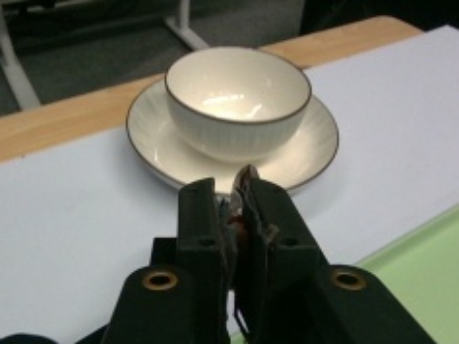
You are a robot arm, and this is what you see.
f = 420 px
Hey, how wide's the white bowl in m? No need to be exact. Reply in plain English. About 0.11 meters.
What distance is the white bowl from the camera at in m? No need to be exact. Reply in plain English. 0.38 meters, roughly.
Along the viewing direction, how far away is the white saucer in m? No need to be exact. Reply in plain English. The depth is 0.36 meters.
